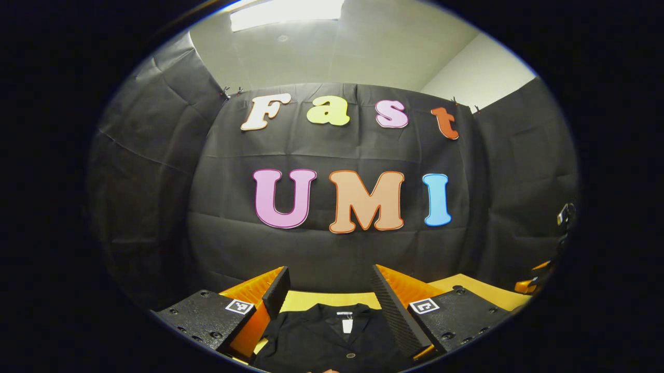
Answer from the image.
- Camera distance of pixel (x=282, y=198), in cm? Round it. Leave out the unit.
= 70
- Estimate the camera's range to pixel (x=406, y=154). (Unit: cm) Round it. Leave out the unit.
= 69
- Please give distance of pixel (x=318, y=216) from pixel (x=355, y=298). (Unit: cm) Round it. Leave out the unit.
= 44
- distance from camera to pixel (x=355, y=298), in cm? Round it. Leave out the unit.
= 53
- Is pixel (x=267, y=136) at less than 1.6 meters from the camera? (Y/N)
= Y
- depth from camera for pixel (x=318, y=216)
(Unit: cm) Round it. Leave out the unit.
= 67
